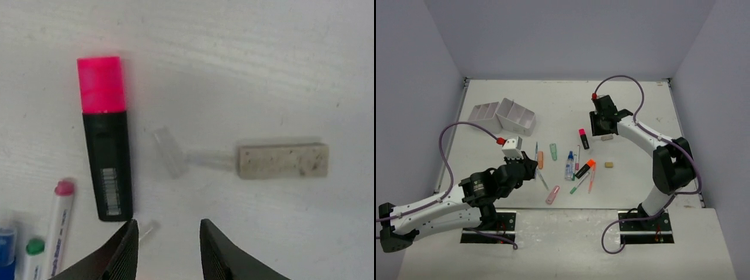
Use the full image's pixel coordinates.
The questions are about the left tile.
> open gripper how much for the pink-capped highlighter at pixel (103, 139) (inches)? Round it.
1 in
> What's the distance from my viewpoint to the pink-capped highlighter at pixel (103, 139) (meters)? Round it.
0.20 m
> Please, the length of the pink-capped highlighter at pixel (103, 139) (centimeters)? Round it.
10 cm
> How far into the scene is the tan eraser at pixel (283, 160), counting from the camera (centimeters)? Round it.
21 cm
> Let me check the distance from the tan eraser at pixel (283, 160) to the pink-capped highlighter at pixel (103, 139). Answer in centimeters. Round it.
11 cm
